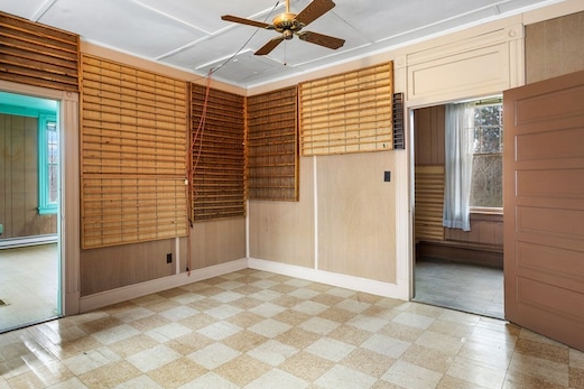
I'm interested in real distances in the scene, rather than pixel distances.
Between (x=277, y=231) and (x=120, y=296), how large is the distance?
2304mm

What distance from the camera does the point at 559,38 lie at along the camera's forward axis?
314cm

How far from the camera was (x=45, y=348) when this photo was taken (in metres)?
2.89

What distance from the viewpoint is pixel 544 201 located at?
3068 millimetres

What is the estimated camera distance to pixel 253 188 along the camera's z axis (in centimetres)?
556

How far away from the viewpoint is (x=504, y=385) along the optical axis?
241 cm

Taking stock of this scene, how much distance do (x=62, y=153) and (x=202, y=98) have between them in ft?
6.54

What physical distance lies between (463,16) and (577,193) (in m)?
1.91

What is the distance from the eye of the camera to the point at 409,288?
407 centimetres

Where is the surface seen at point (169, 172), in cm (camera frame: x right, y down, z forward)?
(-161, -30, 448)

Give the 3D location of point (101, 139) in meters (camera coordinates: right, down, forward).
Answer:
(-2.15, -0.62, 3.81)

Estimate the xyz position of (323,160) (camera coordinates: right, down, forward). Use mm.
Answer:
(431, -473, 4806)

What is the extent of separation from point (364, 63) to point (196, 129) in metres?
2.42

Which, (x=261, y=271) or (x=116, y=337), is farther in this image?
(x=261, y=271)

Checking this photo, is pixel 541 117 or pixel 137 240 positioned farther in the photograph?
pixel 137 240

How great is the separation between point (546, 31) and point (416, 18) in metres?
1.15

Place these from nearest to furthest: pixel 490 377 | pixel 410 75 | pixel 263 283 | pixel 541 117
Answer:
pixel 490 377 → pixel 541 117 → pixel 410 75 → pixel 263 283

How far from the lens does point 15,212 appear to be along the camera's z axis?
7031 millimetres

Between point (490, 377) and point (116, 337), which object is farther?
point (116, 337)

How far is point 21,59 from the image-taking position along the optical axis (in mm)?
3210

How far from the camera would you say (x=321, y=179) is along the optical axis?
484 cm

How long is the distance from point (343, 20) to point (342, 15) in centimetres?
12

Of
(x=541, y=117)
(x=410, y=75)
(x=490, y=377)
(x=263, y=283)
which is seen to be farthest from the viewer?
(x=263, y=283)
